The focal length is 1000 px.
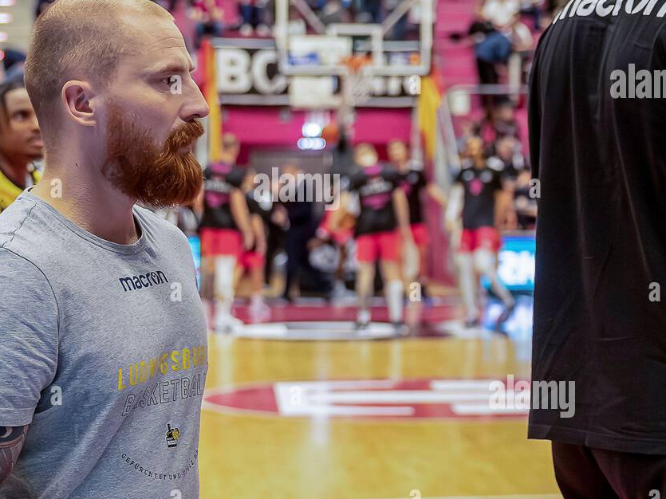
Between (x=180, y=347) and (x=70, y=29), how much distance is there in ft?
1.65

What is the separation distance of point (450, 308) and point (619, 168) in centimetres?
991

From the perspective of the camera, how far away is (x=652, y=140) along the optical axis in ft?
5.28

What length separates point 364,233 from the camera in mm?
9430

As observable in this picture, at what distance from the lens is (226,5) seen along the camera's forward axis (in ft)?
54.1

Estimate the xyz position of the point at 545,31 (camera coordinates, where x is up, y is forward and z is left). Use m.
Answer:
(0.40, 1.86, -0.39)

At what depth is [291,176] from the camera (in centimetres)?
1258

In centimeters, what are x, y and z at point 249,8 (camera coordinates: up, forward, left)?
(365, 1502, 127)

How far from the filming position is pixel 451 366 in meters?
7.71

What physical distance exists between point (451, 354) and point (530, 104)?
6.44 m

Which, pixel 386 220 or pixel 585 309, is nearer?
pixel 585 309

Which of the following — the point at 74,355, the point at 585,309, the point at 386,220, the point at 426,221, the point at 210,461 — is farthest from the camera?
the point at 426,221

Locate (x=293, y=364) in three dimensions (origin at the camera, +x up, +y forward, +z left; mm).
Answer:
(-889, 7728, 303)

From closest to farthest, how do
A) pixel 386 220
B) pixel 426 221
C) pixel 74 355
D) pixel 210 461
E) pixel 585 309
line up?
pixel 74 355 < pixel 585 309 < pixel 210 461 < pixel 386 220 < pixel 426 221

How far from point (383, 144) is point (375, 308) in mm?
4036

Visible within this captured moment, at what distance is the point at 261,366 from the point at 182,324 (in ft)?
20.3

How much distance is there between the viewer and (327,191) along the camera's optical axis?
41.6ft

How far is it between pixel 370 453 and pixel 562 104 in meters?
3.66

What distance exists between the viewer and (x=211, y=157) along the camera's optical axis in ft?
44.8

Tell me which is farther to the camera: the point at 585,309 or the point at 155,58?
the point at 585,309

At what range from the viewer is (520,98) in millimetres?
14028

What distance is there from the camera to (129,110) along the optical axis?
146 centimetres

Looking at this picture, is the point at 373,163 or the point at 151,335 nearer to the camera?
the point at 151,335
